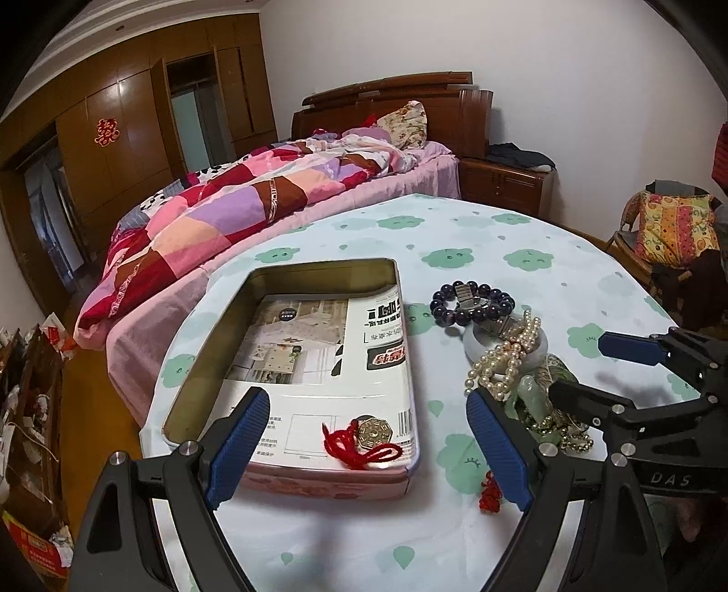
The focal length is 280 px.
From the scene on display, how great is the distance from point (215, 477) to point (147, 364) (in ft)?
2.740

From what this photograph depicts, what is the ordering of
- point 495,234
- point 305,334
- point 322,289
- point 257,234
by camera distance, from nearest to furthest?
point 305,334 < point 322,289 < point 495,234 < point 257,234

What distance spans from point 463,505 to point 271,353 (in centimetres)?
19.5

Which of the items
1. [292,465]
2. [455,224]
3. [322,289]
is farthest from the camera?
[455,224]

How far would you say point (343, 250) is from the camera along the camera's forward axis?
0.373 m

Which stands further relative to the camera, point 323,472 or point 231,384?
point 231,384

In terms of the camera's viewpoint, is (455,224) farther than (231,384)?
Yes

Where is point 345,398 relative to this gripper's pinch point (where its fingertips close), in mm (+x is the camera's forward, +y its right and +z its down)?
(67, -16, 27)

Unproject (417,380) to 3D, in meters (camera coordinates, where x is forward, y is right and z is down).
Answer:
(0.207, 0.038, 0.050)

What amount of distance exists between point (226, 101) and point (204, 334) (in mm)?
3454

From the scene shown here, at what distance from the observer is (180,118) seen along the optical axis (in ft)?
7.864

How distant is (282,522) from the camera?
0.125 meters

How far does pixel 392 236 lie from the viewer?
15.18 inches

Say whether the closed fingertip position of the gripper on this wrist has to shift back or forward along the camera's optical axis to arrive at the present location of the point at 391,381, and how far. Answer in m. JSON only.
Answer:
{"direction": "forward", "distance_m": 0.073}

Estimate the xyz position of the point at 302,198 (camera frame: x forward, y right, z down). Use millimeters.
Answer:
(971, -244, -433)

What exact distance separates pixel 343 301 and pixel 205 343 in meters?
0.145

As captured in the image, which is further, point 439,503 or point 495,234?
point 495,234

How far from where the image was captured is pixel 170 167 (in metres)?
2.195

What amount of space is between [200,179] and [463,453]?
2.189m

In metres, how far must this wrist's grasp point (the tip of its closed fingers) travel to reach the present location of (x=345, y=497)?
0.072

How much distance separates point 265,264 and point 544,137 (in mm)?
1872

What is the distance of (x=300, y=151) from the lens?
4.411 ft

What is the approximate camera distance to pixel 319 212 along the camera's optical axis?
0.980 meters

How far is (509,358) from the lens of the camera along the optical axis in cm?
16.9

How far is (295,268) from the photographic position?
0.274 m

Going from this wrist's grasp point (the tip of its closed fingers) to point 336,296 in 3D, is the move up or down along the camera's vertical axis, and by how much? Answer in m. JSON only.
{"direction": "up", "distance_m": 0.053}

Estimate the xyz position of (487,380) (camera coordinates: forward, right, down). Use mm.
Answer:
(168, 79, 43)
